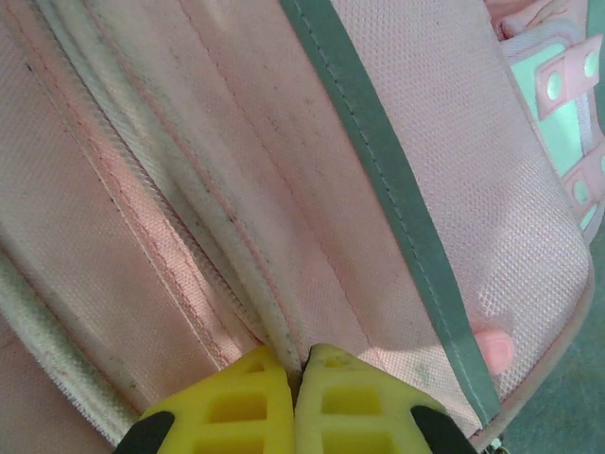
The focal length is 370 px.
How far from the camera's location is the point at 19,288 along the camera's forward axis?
74 mm

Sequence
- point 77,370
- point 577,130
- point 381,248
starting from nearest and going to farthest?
point 77,370
point 381,248
point 577,130

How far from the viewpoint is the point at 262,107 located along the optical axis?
88mm

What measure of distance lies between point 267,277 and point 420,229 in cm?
4.7

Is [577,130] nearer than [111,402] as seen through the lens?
No

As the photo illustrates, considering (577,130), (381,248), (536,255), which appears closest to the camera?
(381,248)

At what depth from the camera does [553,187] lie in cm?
13.5

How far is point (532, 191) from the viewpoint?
0.424 feet

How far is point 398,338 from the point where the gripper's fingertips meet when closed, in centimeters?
3.1

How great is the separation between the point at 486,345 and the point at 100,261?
0.111m

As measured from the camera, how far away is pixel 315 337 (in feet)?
0.310

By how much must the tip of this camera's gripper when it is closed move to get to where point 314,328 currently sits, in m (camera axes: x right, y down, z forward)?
(0.003, -0.009, 0.001)

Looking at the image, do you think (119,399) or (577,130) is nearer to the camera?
(119,399)

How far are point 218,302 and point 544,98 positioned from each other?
17.2 cm

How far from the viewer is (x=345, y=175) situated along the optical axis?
3.75 inches

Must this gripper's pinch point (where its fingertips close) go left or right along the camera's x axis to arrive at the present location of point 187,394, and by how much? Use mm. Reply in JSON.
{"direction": "left", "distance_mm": 22}

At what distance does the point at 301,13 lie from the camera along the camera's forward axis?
8.5cm

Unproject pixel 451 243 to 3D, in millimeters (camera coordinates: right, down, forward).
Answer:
(46, 5, 112)

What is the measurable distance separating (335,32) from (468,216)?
67 mm

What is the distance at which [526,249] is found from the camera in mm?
125

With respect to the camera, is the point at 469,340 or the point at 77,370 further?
the point at 469,340

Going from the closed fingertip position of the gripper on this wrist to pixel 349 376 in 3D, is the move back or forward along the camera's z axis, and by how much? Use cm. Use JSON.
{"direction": "back", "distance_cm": 2.0}

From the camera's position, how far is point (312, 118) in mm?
91

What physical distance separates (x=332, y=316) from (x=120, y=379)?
0.175ft

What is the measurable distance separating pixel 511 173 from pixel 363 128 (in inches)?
2.61

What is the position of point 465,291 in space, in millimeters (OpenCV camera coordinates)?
(52, 20, 114)

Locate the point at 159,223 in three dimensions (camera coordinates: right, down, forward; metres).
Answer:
(-0.031, -0.001, 0.083)
